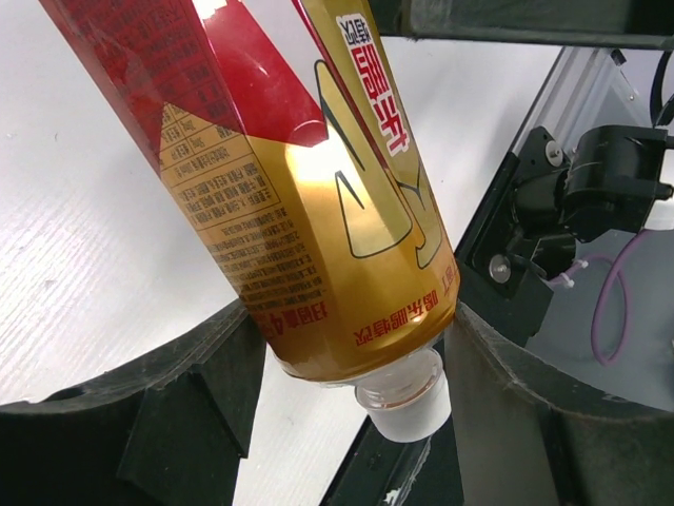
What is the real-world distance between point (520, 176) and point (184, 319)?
1.193 feet

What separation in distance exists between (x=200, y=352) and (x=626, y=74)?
2.358ft

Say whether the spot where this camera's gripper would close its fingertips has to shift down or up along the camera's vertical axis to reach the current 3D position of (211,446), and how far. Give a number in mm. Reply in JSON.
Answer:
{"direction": "down", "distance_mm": 23}

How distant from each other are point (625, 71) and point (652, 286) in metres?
0.301

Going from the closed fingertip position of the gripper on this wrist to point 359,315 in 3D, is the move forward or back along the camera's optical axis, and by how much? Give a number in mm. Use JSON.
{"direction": "back", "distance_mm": 36}

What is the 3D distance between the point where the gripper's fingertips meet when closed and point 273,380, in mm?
224

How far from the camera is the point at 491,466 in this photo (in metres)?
0.087

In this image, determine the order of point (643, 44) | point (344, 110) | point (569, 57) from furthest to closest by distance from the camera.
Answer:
point (569, 57) → point (643, 44) → point (344, 110)

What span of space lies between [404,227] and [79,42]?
0.270 ft

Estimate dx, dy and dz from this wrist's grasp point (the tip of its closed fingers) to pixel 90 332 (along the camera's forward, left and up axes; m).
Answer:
(0.152, 0.163, -0.033)

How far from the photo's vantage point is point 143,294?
12.47 inches

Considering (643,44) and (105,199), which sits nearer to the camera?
(643,44)

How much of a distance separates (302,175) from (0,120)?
0.279 meters

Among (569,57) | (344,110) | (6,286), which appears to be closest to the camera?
(344,110)

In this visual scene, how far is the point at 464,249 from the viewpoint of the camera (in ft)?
1.472

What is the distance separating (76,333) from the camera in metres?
0.298

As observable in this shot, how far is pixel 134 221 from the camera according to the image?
31.8cm

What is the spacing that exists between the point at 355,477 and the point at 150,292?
0.724ft

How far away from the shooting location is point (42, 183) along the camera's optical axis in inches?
11.68

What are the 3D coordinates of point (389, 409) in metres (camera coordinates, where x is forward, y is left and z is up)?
(0.135, -0.016, -0.047)

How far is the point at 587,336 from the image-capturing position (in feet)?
1.722

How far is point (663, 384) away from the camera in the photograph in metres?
0.592

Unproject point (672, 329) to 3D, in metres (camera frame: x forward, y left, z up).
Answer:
(0.612, -0.478, -0.109)

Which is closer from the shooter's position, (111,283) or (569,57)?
(111,283)

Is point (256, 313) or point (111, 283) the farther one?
point (111, 283)

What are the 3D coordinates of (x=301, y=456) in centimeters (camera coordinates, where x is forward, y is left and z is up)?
(35.7, 2.7, -15.9)

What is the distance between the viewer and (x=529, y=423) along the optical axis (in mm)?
65
